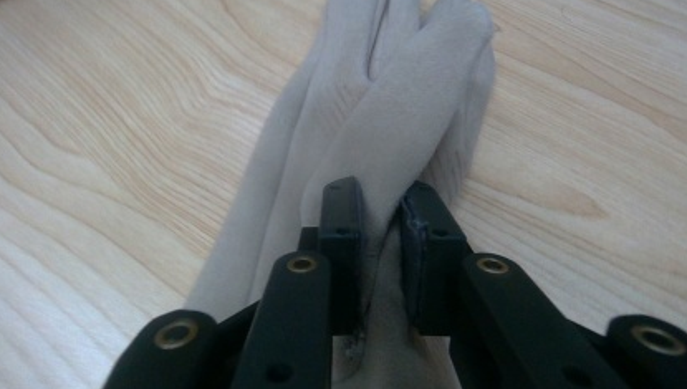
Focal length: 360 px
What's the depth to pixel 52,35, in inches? roughly 6.2 inches
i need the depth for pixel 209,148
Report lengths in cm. roughly 13.1 centimeters
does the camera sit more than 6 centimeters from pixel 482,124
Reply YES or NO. YES
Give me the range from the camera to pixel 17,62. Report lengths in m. roughly 0.149 meters
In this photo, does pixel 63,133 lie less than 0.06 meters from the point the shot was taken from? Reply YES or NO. NO
